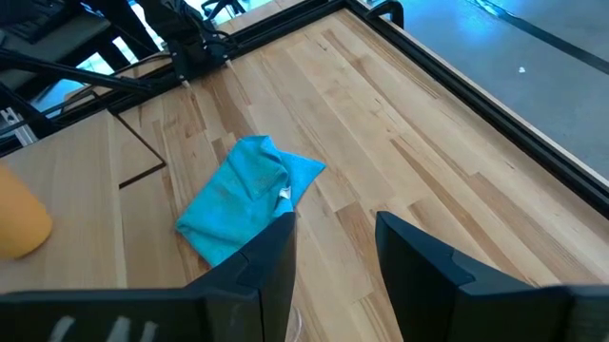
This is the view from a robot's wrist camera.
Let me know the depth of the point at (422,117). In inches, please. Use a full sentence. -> Relative to the camera, the point at (422,117) sits at a depth of 20.1 inches.
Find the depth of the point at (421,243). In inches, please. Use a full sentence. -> From where the picture was taken, the point at (421,243) is about 3.1 inches away.
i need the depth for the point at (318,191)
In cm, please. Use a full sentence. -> The point at (318,191) is at a depth of 47.3 centimeters.
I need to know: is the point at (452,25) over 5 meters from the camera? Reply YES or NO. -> NO
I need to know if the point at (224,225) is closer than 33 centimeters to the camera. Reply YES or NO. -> NO
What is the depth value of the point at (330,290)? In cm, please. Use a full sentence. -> Relative to the camera, the point at (330,290) sits at a depth of 38.8 centimeters.
